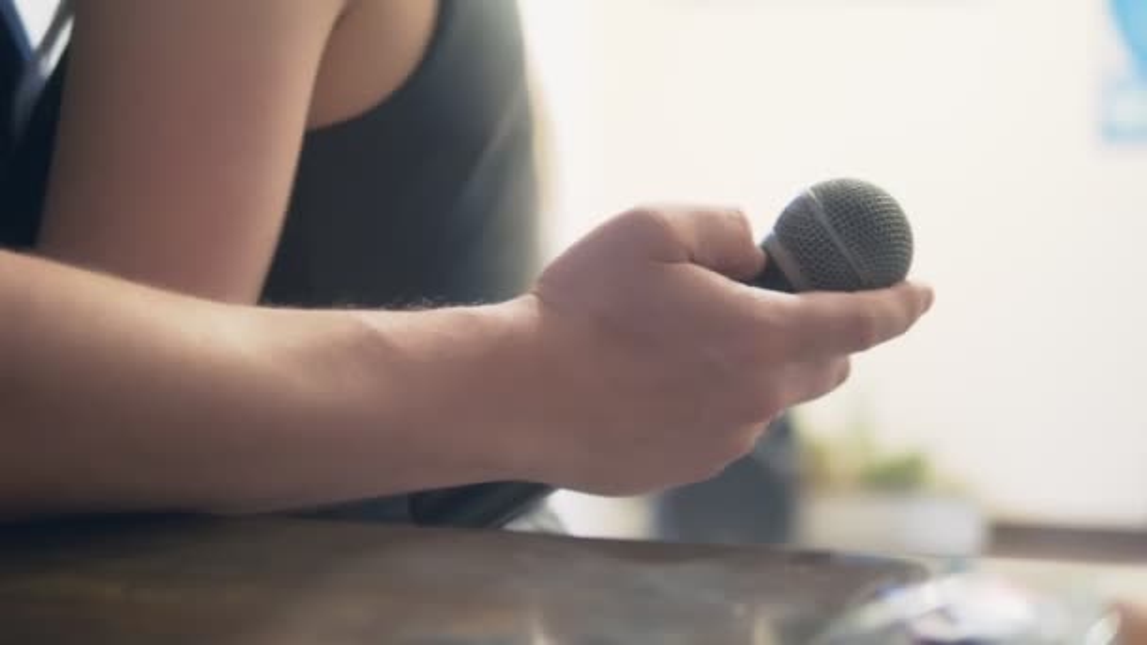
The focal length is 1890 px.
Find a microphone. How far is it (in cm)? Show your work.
Position in the image: (795, 263)
Endpoints: (421, 523), (893, 202)
Size in pixels = √((893 − 421)² + (523 − 202)²) = 571 px
Physical size ≈ 16.0 cm
Depth = focal length × physical size / size in pixels = 1890 × 16.0 / 571 = 53.0 cm
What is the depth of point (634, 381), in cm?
51.0
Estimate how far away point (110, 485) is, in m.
0.45
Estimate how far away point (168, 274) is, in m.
0.54
